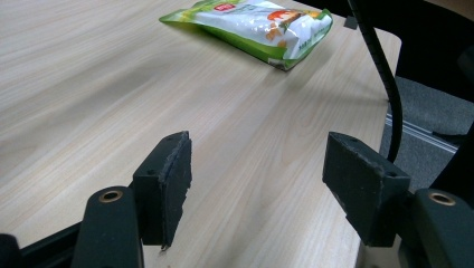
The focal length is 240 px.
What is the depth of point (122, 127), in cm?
20.6
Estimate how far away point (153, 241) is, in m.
0.073
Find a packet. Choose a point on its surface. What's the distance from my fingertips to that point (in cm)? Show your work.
Where the fingertips would meet: at (257, 150), depth: about 11.4 cm
Packet: at (277, 32), depth: about 27.2 cm
Forward = object depth - fingertip depth = 27.2 - 11.4 = 15.8 cm
Right of the fingertips: about 3.6 cm
Down from the fingertips: about -12.2 cm
Total distance = sqrt(forward^2 + right^2 + down^2) = sqrt(15.8^2 + 3.6^2 + (-12.2)^2) = 20.3 cm
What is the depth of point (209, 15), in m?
0.306
